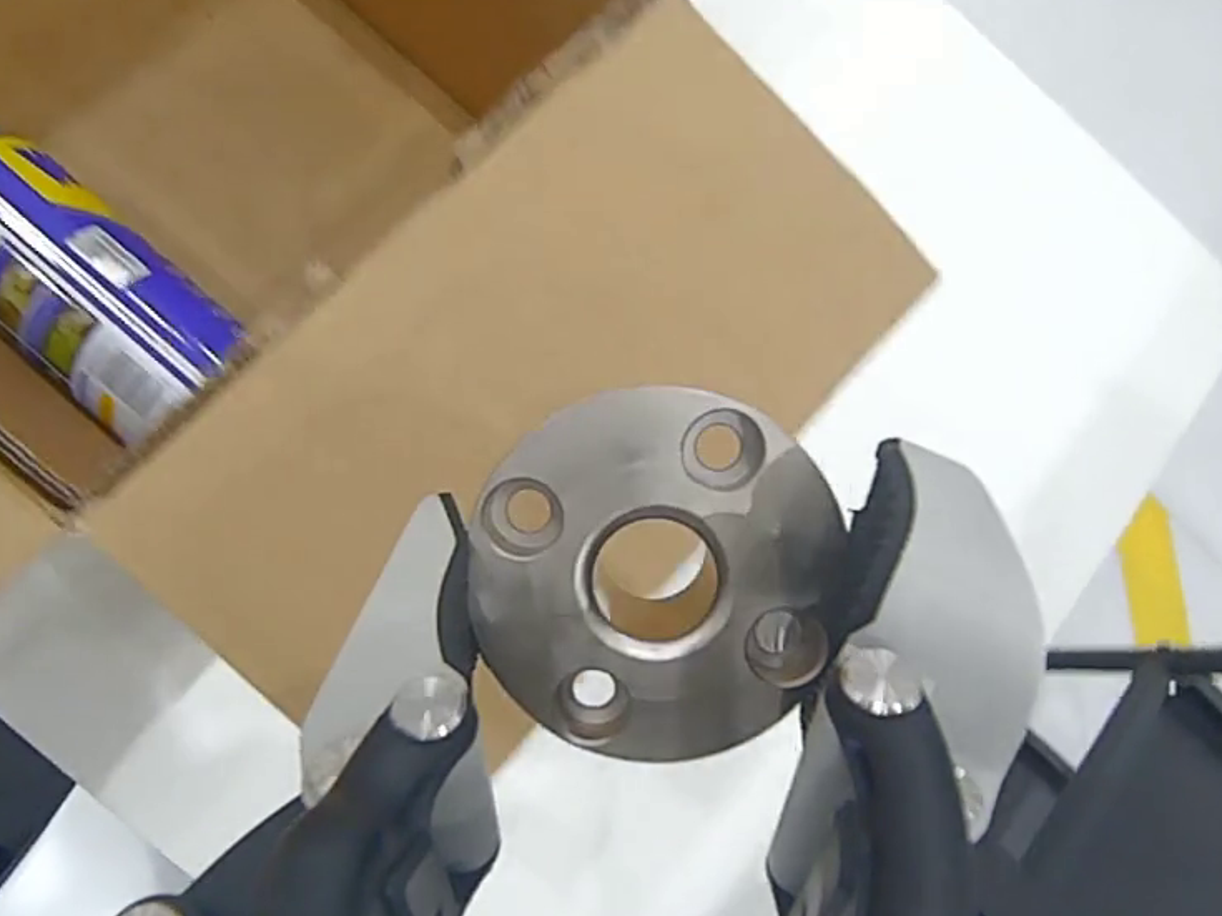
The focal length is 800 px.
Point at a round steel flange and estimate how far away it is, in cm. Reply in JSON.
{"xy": [675, 662], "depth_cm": 10.9}
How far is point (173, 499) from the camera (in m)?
0.199
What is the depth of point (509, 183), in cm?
22.2
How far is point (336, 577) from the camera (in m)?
0.206
